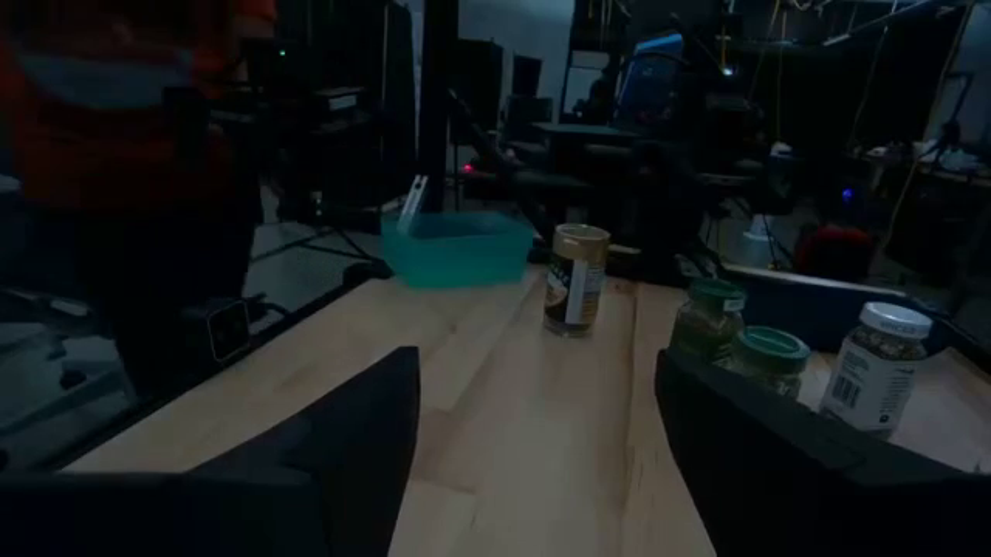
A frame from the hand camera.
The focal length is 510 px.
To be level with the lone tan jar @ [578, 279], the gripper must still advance 39.4 cm.
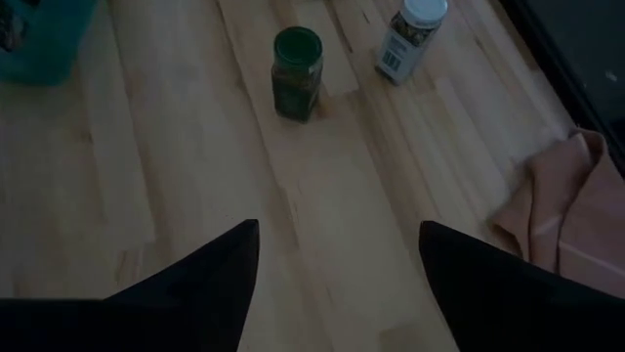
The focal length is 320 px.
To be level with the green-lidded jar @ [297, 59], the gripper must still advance 20.7 cm.
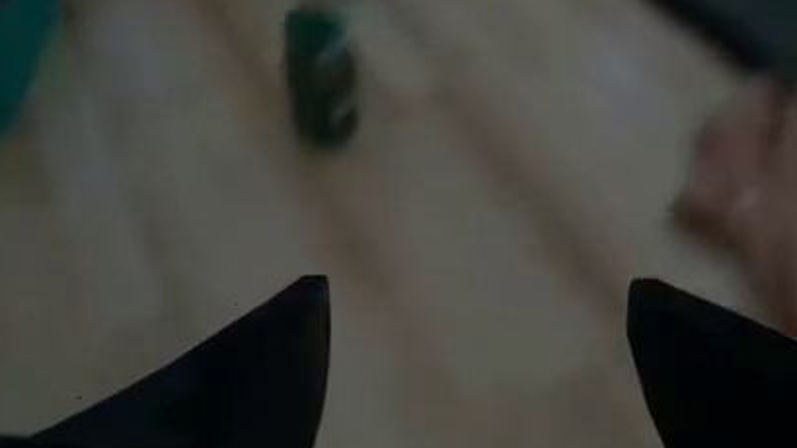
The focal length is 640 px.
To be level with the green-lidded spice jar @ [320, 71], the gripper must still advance 35.4 cm.
